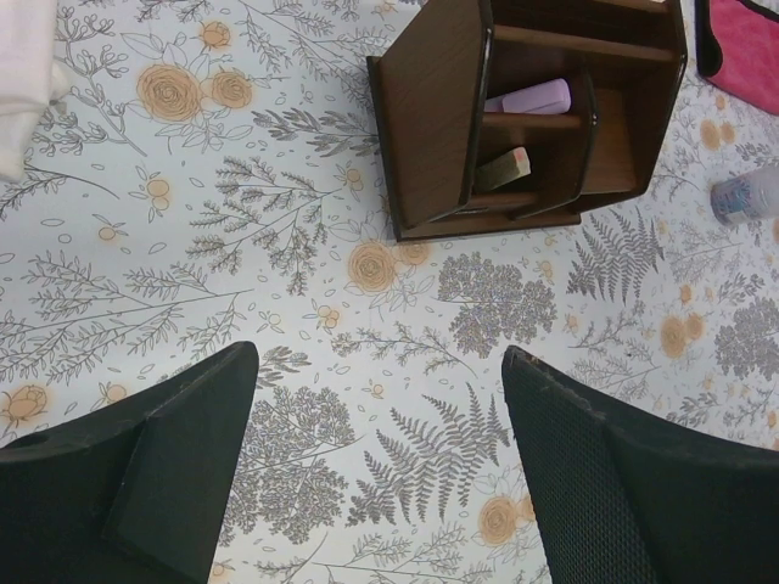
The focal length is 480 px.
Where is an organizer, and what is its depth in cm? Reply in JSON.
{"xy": [432, 134], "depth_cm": 31.3}
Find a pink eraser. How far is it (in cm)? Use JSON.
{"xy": [530, 97], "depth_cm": 32.7}
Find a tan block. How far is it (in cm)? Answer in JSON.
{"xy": [503, 168], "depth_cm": 36.0}
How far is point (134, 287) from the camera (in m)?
0.30
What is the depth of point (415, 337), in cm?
37.9
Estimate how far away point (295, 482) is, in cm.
32.9
